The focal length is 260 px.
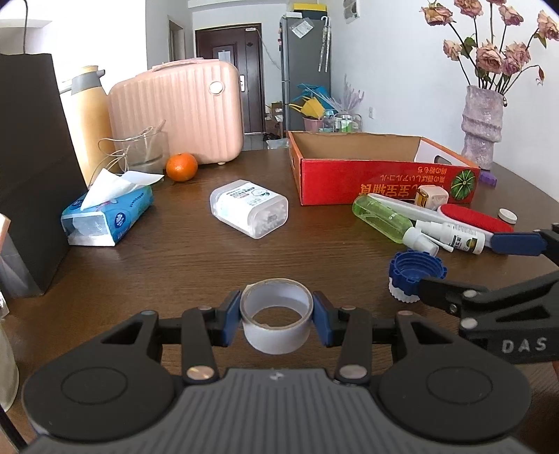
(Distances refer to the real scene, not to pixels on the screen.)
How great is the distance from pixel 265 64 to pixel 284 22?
71.23 inches

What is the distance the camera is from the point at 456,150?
0.940m

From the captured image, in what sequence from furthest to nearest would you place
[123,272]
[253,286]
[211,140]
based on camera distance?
[211,140], [123,272], [253,286]

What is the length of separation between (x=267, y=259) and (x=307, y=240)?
0.058 metres

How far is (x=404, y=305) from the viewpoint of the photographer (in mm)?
215

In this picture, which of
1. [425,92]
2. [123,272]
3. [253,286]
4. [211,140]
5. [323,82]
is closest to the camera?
[253,286]

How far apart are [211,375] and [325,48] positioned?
10.894 feet

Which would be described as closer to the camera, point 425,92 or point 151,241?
point 151,241

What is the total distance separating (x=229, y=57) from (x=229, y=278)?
4.877 meters

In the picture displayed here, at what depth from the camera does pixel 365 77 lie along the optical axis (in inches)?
69.80

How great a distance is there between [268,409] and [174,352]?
0.545ft

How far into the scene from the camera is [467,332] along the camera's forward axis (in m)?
0.084

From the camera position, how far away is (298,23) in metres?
2.293

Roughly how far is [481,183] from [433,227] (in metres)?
0.370

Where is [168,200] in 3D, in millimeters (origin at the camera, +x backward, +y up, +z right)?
(-423, 55, -188)

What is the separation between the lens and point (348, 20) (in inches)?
70.37

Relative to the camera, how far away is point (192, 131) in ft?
1.677

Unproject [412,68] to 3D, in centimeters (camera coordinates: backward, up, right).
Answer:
(-113.1, 94.1, 77.1)

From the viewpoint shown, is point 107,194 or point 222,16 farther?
point 222,16

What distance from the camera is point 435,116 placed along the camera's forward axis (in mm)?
1051

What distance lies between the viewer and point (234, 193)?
32.7cm

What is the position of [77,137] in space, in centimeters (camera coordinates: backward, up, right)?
(-46.4, 23.3, -48.8)

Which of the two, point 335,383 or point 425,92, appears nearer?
point 335,383
